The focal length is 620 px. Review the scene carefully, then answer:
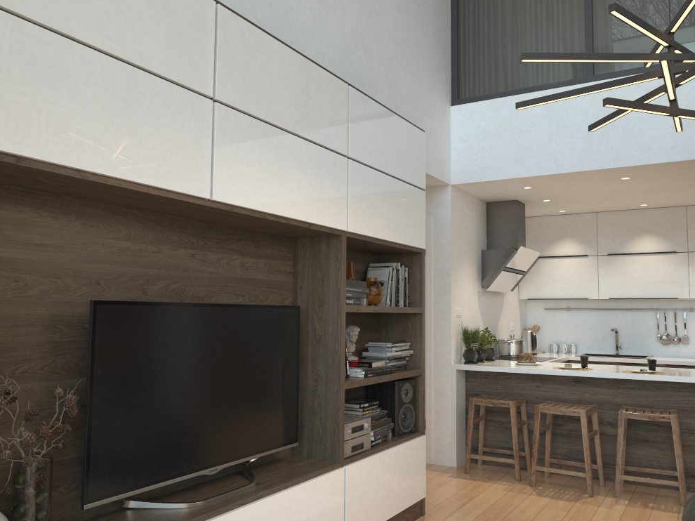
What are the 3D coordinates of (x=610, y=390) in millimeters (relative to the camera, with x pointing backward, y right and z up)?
(-4836, 2049, -1009)

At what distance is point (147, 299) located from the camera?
8.19ft

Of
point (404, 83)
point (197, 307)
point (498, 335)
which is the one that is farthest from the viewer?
point (498, 335)

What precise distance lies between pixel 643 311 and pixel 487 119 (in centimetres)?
303

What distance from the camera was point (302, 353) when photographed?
3.28 m

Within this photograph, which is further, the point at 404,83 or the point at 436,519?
the point at 404,83

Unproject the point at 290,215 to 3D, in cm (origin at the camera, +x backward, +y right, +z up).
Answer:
(-279, -25, 20)

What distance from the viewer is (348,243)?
3560 millimetres

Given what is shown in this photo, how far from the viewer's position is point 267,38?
8.84 ft

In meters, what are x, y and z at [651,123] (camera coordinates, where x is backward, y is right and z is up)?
(-4.63, 2.26, 1.02)

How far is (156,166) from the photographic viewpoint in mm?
2136

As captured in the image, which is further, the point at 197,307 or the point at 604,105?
the point at 197,307

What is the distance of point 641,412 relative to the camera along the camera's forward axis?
441 centimetres

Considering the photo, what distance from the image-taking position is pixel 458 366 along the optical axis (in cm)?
525

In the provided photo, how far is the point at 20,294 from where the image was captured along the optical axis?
2048 mm

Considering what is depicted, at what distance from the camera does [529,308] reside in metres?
7.36

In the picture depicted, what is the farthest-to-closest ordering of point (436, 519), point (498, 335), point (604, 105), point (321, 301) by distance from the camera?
1. point (498, 335)
2. point (436, 519)
3. point (321, 301)
4. point (604, 105)

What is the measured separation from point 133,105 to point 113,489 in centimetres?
131

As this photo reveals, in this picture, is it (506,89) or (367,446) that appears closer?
(367,446)

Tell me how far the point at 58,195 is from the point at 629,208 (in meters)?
5.91

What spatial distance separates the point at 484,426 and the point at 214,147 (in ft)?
12.5

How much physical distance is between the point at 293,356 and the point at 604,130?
3.19 m

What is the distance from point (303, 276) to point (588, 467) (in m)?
2.62
